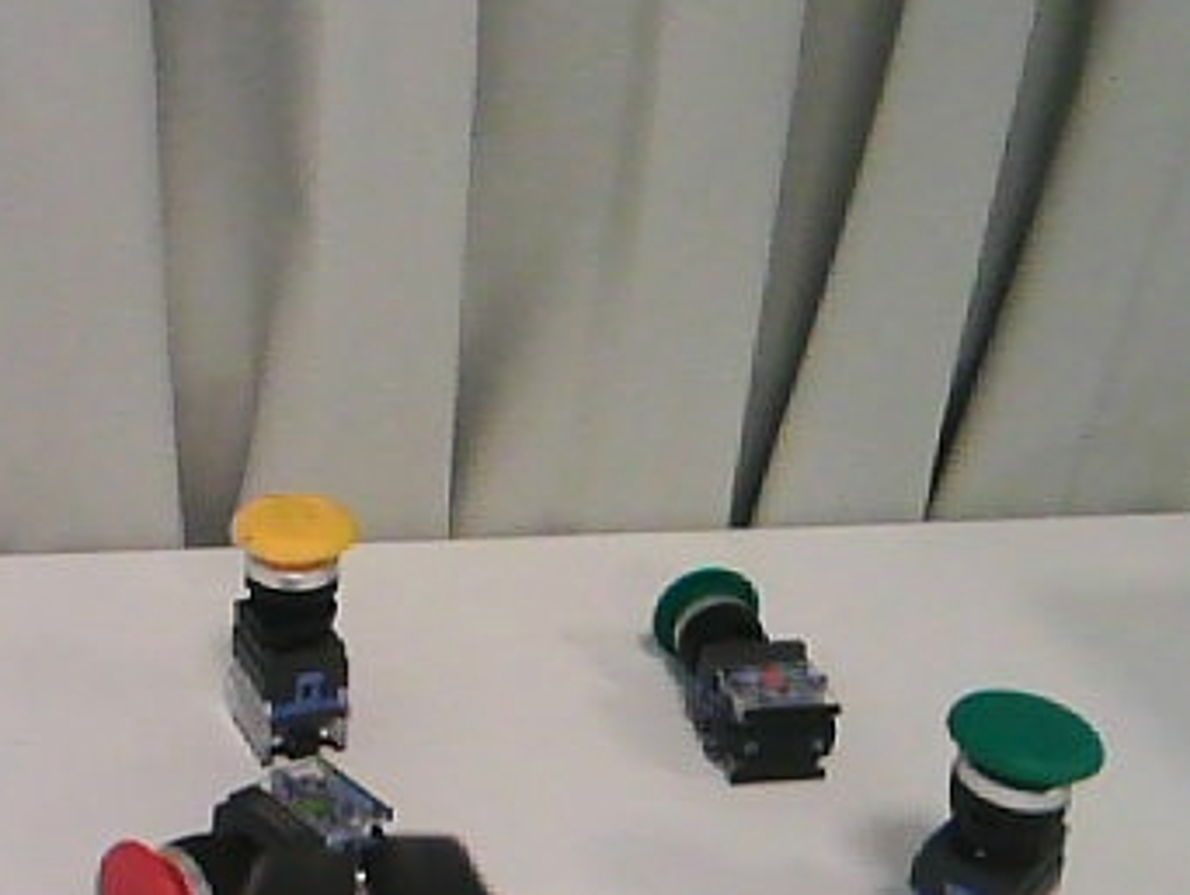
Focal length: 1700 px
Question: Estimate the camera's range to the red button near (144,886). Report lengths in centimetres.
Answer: 43.7 cm

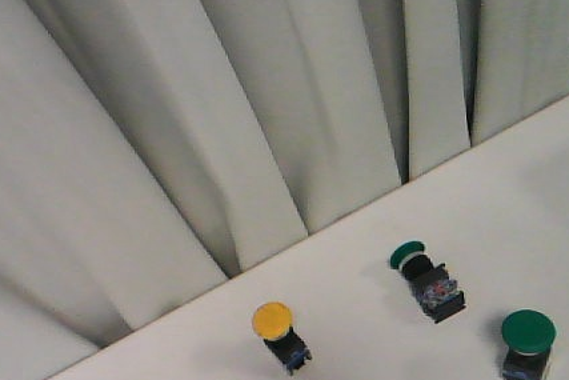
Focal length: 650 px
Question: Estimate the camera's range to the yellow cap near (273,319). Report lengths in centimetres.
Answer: 60.7 cm

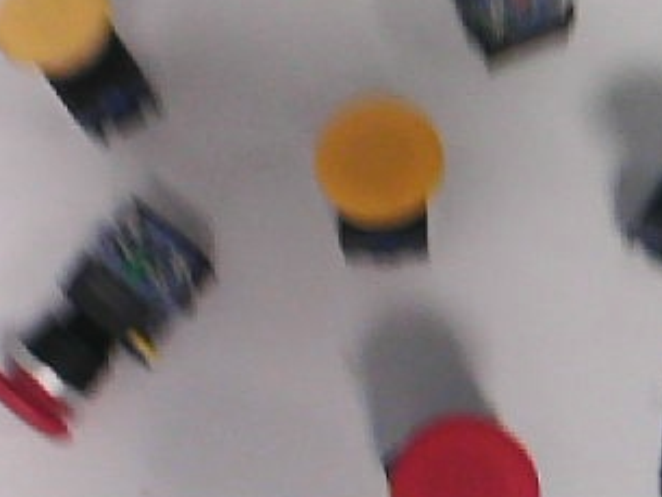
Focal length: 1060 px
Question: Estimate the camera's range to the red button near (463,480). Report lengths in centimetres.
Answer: 28.4 cm

